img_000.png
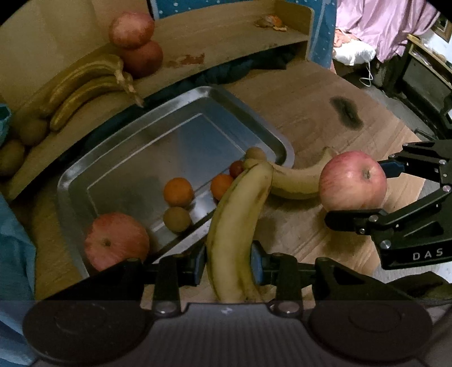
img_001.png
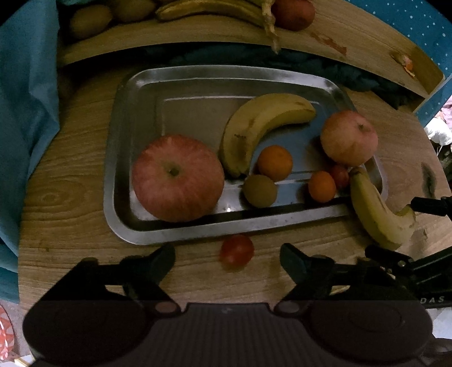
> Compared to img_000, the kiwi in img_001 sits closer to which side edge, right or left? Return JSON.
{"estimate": "right"}
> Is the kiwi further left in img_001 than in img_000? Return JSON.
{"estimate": "no"}
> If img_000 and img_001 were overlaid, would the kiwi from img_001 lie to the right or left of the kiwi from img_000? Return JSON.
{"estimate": "right"}
